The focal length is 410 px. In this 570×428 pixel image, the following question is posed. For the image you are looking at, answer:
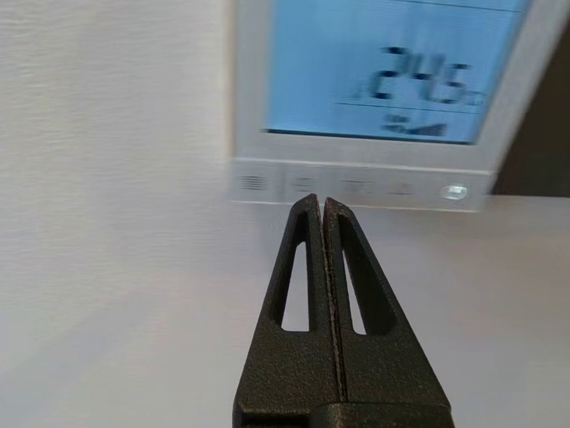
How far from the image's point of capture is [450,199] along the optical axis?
13.2 centimetres

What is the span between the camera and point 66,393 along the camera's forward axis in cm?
20.3

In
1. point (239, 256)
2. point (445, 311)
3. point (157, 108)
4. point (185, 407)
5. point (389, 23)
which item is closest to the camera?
point (389, 23)

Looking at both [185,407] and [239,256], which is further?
[185,407]

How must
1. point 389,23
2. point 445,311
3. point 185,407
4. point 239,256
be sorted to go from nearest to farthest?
1. point 389,23
2. point 239,256
3. point 445,311
4. point 185,407

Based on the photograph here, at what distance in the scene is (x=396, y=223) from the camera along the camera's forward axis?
15.9cm

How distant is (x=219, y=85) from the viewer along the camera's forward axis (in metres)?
0.124

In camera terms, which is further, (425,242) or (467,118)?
(425,242)

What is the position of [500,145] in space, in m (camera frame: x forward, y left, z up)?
(0.122, -0.065, 0.021)

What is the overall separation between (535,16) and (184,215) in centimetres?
12.2

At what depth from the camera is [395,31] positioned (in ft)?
0.342

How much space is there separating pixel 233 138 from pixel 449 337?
0.156m

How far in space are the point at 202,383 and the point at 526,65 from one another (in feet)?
0.639

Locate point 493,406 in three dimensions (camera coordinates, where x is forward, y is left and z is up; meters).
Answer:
(0.246, -0.129, -0.120)

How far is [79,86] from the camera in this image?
0.121 meters

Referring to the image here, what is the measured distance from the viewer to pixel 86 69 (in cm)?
11.9

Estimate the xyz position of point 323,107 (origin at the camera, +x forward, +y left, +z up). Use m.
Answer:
(0.114, -0.011, 0.030)

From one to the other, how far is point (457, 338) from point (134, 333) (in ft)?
0.519

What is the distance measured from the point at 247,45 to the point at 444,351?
181 mm

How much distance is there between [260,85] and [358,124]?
0.030 m

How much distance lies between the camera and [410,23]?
10.3 centimetres

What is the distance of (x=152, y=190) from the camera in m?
0.143

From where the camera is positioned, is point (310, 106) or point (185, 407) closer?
point (310, 106)
